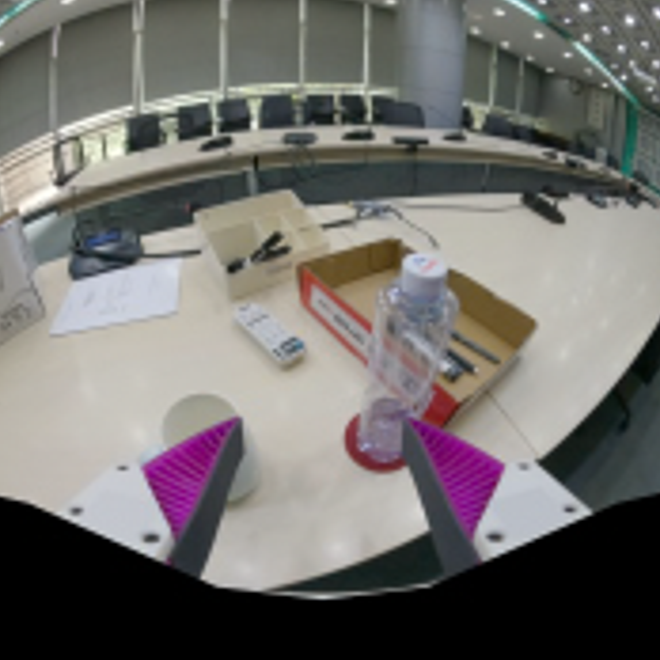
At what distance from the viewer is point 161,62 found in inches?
121.68

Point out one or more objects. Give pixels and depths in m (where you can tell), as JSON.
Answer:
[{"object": "water bottle", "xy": [411, 339]}, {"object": "open box", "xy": [362, 286], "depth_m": 0.612}, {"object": "pale bench", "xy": [601, 331], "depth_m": 0.526}]

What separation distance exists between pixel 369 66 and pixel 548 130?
6217 mm

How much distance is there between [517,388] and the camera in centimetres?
43.3

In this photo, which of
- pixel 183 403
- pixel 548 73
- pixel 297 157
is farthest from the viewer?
pixel 548 73

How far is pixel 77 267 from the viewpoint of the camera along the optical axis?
0.62 m

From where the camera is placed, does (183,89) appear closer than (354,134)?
No

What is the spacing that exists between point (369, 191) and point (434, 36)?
2.66m

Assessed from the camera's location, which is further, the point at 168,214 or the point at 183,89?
the point at 183,89

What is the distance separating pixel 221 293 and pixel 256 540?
435mm

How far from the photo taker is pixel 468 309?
1.787 ft

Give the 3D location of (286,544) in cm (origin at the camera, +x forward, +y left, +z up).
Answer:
(28.0, 4.2, -21.8)

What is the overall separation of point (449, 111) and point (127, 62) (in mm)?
4752

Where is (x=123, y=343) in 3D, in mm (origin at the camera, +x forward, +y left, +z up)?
(477, 344, -30)

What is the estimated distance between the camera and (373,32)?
424.7 centimetres

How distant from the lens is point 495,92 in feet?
19.58

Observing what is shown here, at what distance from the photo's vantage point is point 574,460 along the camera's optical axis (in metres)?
1.12

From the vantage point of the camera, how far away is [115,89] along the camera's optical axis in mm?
2966
